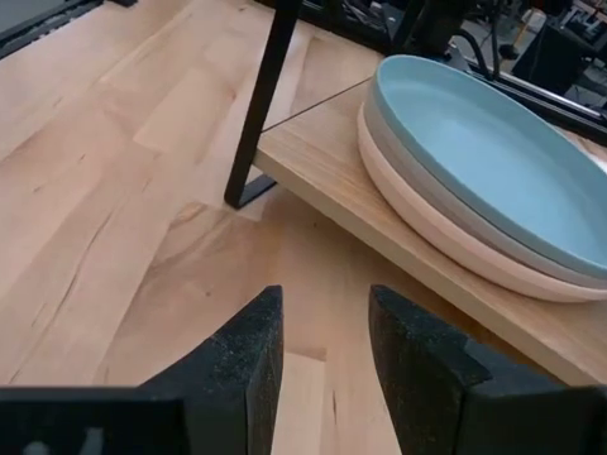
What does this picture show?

A robot gripper's two dark fingers point at a wooden surface, with a stack of blue, beige and pale peach dishes on a raised wooden board to the right.

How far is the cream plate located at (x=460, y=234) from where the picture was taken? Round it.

Somewhere near 19 centimetres.

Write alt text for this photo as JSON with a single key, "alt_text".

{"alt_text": "Black gripper fingers over a wooden table, next to a stack of pastel plates on a low wooden shelf with a black frame"}

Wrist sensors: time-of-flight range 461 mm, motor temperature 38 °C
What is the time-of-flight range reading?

461 mm

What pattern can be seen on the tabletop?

The tabletop has a natural wood grain with visible joins between lighter and darker strips.

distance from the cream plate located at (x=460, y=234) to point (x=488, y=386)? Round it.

That's roughly 14 centimetres.

